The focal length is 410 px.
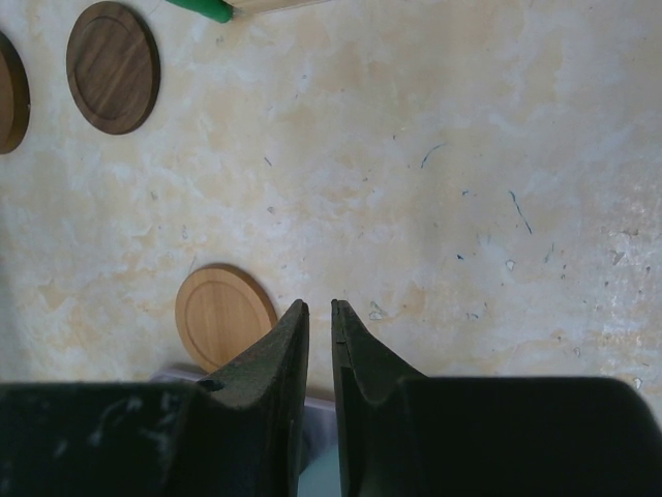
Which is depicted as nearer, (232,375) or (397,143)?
(232,375)

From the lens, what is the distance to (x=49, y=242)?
0.371m

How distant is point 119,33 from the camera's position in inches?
11.01

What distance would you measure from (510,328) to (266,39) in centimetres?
22.0

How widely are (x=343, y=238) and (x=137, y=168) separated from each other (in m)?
0.175

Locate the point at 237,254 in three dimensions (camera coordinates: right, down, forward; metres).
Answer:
(-0.066, 0.002, 0.285)

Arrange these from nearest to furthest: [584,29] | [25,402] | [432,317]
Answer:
[25,402], [584,29], [432,317]

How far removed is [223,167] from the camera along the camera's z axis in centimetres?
27.5

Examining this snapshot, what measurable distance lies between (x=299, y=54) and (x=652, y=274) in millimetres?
218

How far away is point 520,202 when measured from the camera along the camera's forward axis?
0.206 metres

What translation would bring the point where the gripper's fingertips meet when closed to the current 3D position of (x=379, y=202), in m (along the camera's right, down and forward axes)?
(0.032, -0.049, 0.087)

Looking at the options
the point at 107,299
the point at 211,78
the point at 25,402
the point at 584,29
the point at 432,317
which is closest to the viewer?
the point at 25,402

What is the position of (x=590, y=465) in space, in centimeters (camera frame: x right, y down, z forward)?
(1.9, 1.6, 3.0)

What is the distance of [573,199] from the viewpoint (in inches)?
7.72

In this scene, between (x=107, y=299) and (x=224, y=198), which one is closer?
(x=224, y=198)

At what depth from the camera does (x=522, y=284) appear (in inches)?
8.40

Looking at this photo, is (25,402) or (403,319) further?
(403,319)

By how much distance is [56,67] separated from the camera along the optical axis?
321 mm

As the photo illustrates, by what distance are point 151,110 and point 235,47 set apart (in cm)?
8.2

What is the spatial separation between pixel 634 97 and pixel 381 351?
0.576 feet

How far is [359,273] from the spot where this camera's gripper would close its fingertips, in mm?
104

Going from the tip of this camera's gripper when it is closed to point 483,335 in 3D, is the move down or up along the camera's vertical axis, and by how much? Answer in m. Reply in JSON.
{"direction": "down", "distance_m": 0.027}

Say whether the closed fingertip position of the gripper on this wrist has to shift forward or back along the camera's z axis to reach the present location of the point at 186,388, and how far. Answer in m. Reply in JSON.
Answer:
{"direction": "back", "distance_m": 0.115}

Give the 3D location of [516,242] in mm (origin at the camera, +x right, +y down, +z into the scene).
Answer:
(97, -5, 210)

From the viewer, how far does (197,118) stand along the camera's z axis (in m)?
0.276

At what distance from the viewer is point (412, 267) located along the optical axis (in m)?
0.236

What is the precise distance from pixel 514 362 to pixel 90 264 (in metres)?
0.342
